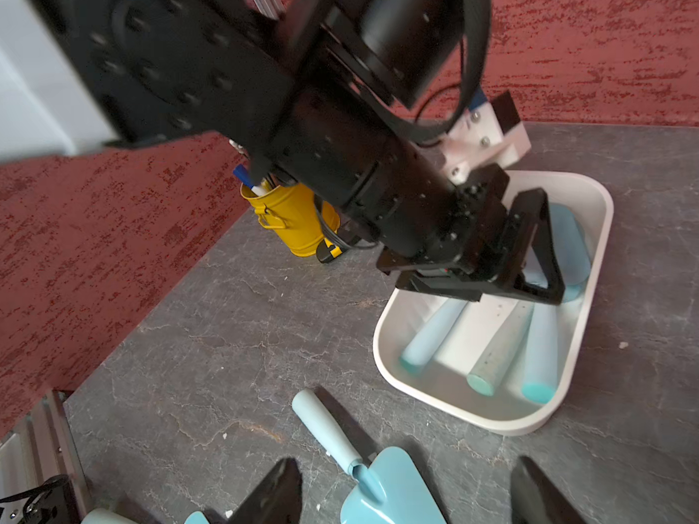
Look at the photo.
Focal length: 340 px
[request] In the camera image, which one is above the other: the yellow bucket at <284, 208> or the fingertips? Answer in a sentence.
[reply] The yellow bucket at <284, 208> appears above the fingertips in the camera image.
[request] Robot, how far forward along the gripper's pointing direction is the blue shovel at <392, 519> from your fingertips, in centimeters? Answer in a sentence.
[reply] Along the tool axis, the blue shovel at <392, 519> sits beyond the tool tip by 9.6 centimeters.
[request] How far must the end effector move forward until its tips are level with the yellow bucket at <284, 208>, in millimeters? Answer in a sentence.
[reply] The gripper's remaining advance to be level with the yellow bucket at <284, 208> is 381 millimeters.
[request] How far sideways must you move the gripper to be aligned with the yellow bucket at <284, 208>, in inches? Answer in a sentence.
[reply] Laterally, the yellow bucket at <284, 208> lies away from the gripper tips by 6.2 inches to the left.
